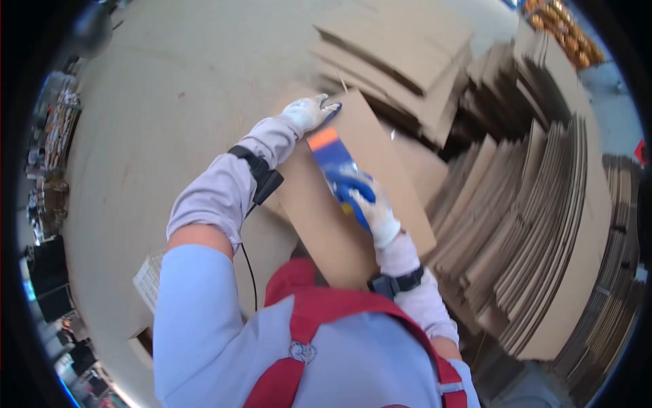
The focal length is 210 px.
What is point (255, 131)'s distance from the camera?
30.4cm

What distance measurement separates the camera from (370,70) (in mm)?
629

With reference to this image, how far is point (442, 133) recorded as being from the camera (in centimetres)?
81.8

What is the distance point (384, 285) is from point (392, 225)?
0.335 feet

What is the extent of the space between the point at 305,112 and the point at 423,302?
40.5 cm

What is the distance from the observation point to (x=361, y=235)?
16.95 inches

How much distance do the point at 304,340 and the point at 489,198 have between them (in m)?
0.77

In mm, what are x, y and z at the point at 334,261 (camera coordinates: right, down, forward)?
(-1, 98, 441)

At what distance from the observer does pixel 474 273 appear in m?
0.46

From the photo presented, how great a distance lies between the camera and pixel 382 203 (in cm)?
32.6

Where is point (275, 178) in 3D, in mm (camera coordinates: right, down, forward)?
(-106, -66, 357)

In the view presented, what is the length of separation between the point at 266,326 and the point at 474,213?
0.77m

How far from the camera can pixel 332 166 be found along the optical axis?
13.57 inches

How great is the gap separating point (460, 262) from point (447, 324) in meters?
0.33

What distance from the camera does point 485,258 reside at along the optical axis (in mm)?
459

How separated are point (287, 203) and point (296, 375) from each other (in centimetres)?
37.2

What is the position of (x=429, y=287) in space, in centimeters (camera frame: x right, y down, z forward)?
(16.8, 12.7, 33.0)

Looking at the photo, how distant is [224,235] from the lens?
0.760 ft

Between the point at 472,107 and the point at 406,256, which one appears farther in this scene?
the point at 472,107
